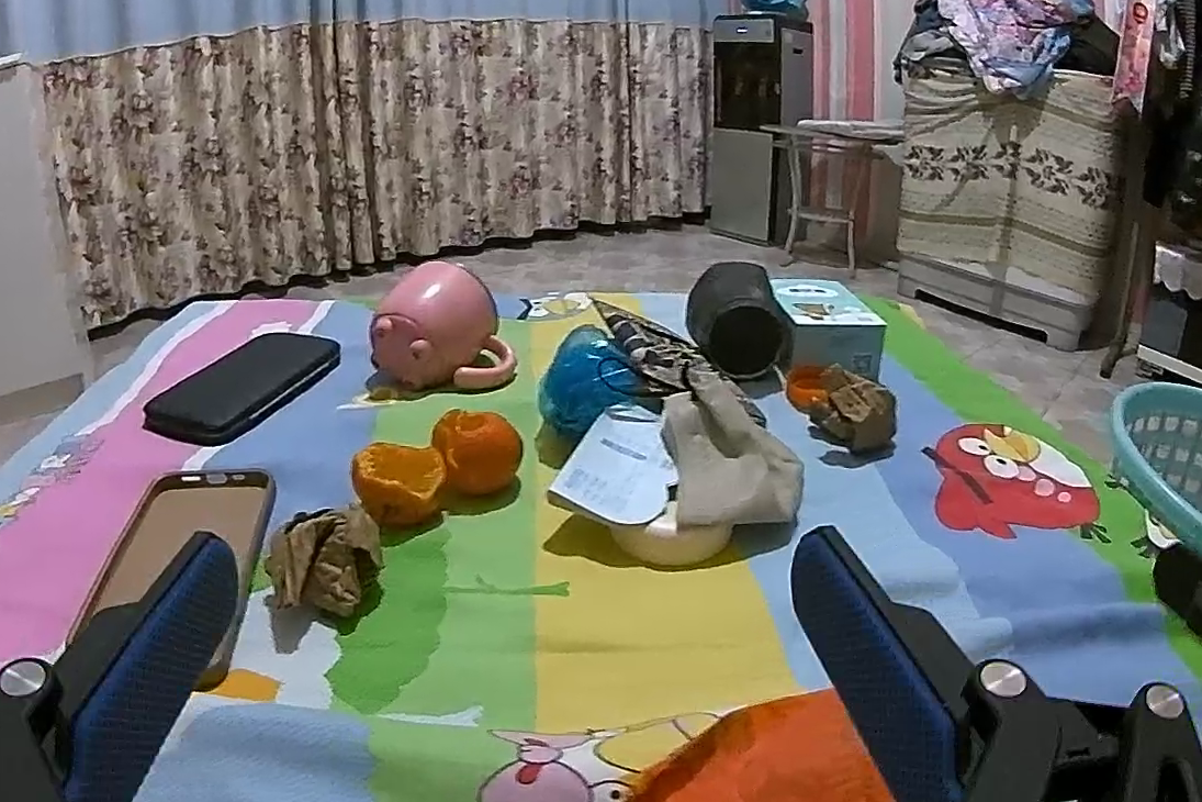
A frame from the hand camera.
width across the pink mug = 8.5 cm.
the black case distance from viewpoint = 42.7 cm.
the pink mug camera range = 44.2 cm.
